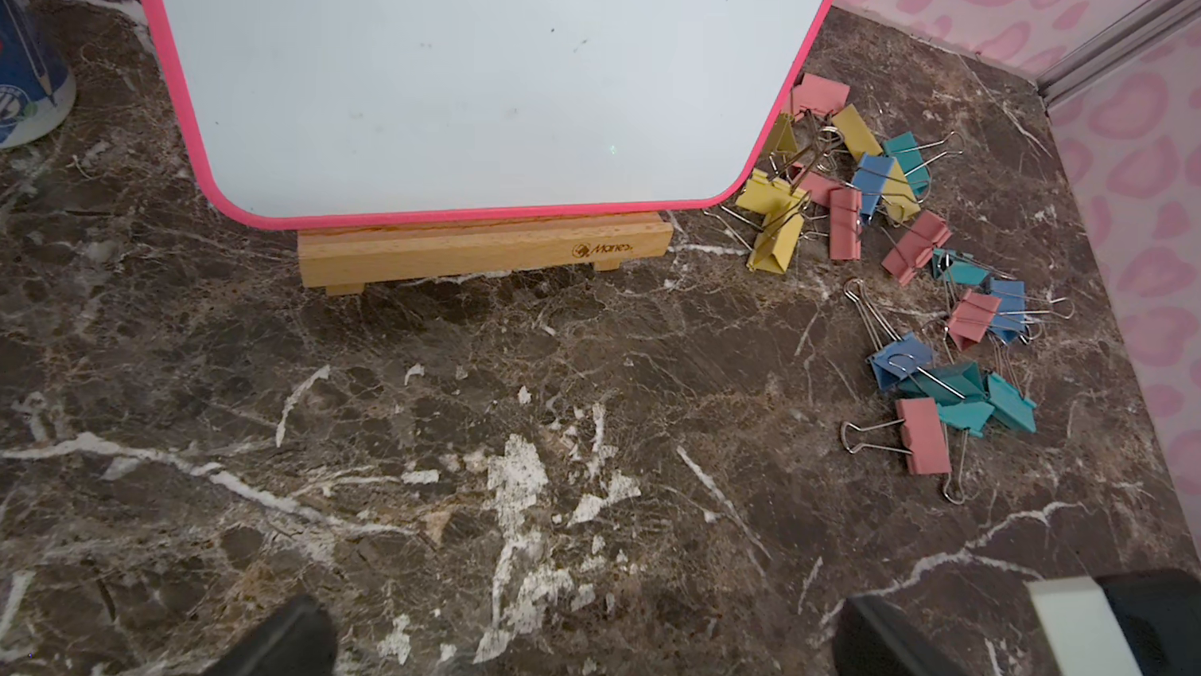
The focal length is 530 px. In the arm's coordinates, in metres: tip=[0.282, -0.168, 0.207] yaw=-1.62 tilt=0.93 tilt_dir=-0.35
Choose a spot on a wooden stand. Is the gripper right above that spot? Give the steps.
Wooden stand: pixel (349, 259)
Going straight down, the gripper lands at: (440, 583)
Offset right in the picture ~ -0.060 m
Offset up in the picture ~ 0.124 m
Picture right, in the arm's axes = (cos(yaw), sin(yaw)) = (cos(-1.62), sin(-1.62)) = (-0.049, -0.999)
Picture up, in the arm's axes = (-sin(yaw), cos(yaw)) = (0.999, -0.049)
Move = offset right * picture right + offset up * picture up = -0.060 * (-0.049, -0.999) + 0.124 * (0.999, -0.049) = (0.127, 0.054) m
Goal = tip + move = (0.282, -0.168) + (0.127, 0.054) = (0.409, -0.114) m
Length of the move = sqrt(0.127**2 + 0.054**2) = 0.138 m
Lined up (within 0.02 m)? 0.138 >= 0.02, so no
